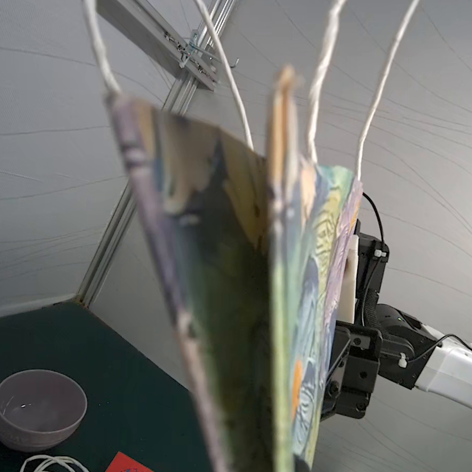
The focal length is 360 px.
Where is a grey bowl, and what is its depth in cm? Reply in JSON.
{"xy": [37, 406], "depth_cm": 52.0}
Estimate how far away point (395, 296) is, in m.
0.748
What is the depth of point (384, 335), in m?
0.342
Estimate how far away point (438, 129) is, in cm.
69.3
